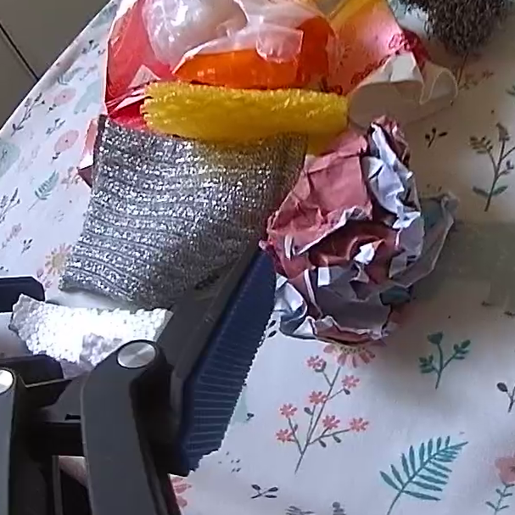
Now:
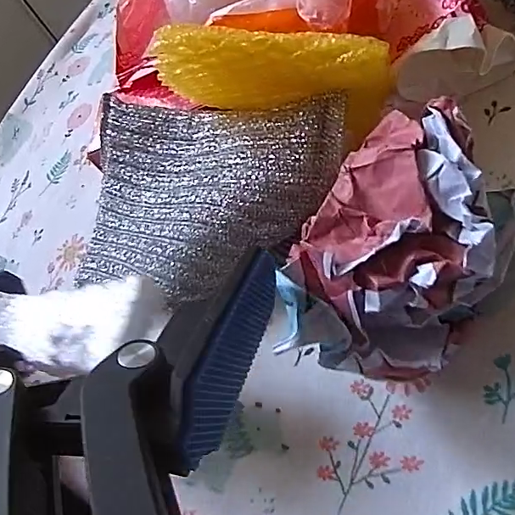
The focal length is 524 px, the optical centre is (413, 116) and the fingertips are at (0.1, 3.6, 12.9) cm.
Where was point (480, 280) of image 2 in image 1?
[411, 259]
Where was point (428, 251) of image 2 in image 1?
[368, 234]
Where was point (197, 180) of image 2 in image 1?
[175, 198]
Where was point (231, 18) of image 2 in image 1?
[202, 56]
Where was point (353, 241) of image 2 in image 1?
[309, 228]
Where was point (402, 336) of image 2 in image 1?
[349, 312]
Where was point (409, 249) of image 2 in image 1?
[353, 233]
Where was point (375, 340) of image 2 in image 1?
[326, 311]
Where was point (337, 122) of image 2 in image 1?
[296, 159]
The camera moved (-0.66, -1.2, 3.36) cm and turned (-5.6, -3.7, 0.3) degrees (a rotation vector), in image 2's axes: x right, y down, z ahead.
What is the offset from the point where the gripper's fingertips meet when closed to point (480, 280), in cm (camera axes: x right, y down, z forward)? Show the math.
Match in image 1: (411, 259)
Lens distortion: small
With the camera's turn undone = (411, 259) rotated by (5.6, 3.7, -0.3) degrees = (445, 205)
Parallax in y = 205 − 280 = -75 px
Pixels from centre = 205 − 116 = 89 px
Depth = (focal length × move down − pixels from centre × move ahead) ÷ parallax = (524 × (-1.2) − 89 × 3.36) ÷ (-75) = (-628.8 − 299.04) ÷ (-75) = -927.84 ÷ (-75) = 12.4 cm
Right of the camera ≈ 1.7 cm
Down from the camera ≈ 4.0 cm
Offset = (right, down, depth) − fingertips = (1.7, 4.0, 12.4) − (0.1, 3.6, 12.9) = (1.6, 0.4, -0.5) cm
Between the fingers? yes
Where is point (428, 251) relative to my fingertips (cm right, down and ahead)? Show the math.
Match in image 1: (368, 234)
Lens distortion: small
With the camera's turn undone = (368, 234) rotated by (5.6, 3.7, -0.3) degrees = (403, 181)
Parallax in y = 181 − 251 = -70 px
Pixels from centre = 181 − 116 = 65 px
Depth = (focal length × move down − pixels from centre × move ahead) ÷ parallax = (524 × (-1.2) − 65 × 3.36) ÷ (-70) = (-628.8 − 218.4) ÷ (-70) = -847.2 ÷ (-70) = 12.1 cm
Right of the camera = (x − centre x) × depth ÷ focal length = (428 − 413) × 12.1 ÷ 524 = 0.3 cm
Down from the camera = (y − centre y) × depth ÷ focal length = (251 − 116) × 12.1 ÷ 524 = 3.1 cm
Offset = (right, down, depth) − fingertips = (0.3, 3.1, 12.1) − (0.1, 3.6, 12.9) = (0.2, -0.5, -0.8) cm
Between the fingers? yes
